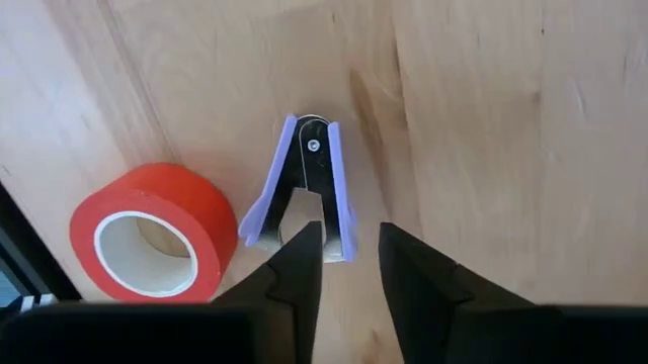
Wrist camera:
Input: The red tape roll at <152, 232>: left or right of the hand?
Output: Left
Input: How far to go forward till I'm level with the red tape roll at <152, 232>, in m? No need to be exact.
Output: Roughly 0.04 meters
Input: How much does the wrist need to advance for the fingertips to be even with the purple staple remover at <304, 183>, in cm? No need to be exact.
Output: Roughly 2 centimeters
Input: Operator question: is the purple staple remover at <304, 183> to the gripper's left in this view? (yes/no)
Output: Yes
